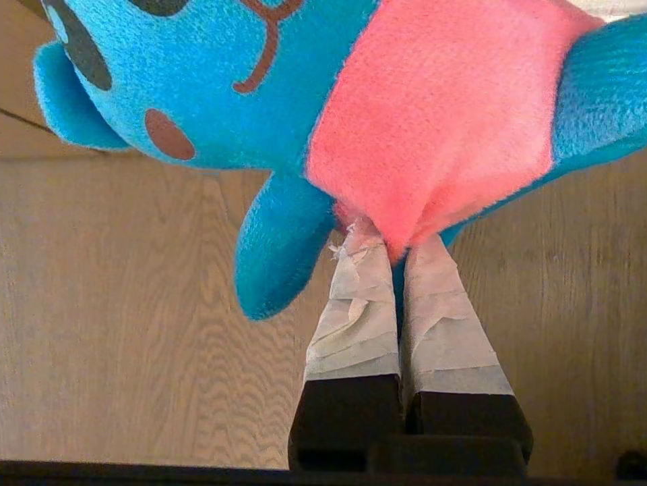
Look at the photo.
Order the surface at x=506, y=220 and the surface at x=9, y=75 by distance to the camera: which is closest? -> Of the surface at x=9, y=75 and the surface at x=506, y=220, the one nearer the lens is the surface at x=9, y=75.
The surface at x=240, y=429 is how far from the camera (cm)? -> The estimated depth of the surface at x=240, y=429 from the camera is 58.5cm.
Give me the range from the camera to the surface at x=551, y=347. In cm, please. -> The estimated depth of the surface at x=551, y=347 from the camera is 55.3cm.
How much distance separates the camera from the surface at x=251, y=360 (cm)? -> The surface at x=251, y=360 sits 58.4cm from the camera.
